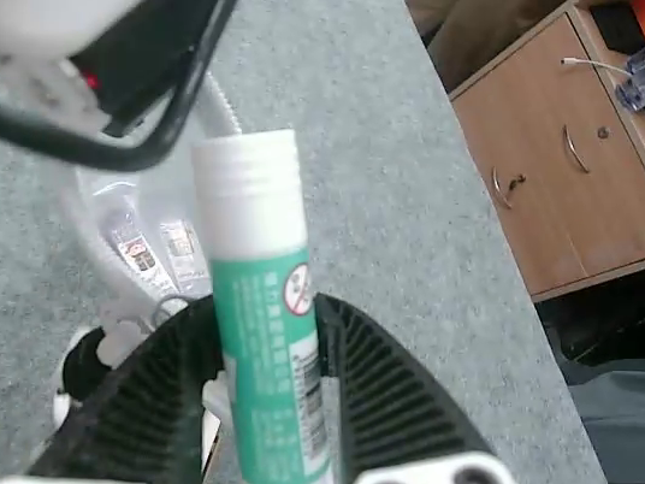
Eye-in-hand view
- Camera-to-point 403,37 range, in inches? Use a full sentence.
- Point 403,37 lies at roughly 20.2 inches from the camera.
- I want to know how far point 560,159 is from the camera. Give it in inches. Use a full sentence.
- From the lens, point 560,159 is about 42.9 inches away.
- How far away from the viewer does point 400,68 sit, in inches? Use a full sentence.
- The camera sees point 400,68 at a depth of 19.5 inches.
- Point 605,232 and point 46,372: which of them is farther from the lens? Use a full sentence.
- Ranking point 605,232 and point 46,372 by depth, the farther comes out as point 605,232.
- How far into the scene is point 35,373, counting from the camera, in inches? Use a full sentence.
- Point 35,373 lies at roughly 10.6 inches from the camera.
